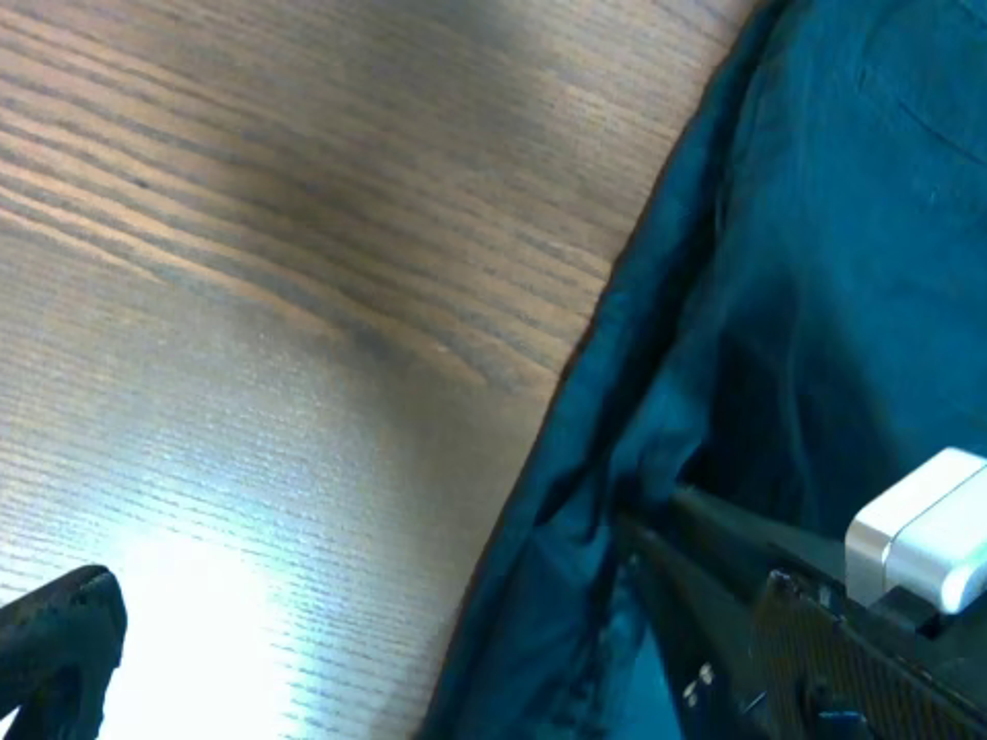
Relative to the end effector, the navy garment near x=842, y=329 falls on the right.
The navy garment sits 32.1 cm from the camera.
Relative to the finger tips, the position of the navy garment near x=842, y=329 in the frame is higher.
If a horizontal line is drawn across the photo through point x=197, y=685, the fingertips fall above it.
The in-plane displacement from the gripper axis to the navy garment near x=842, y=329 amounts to 19.3 cm right and 5.0 cm down.
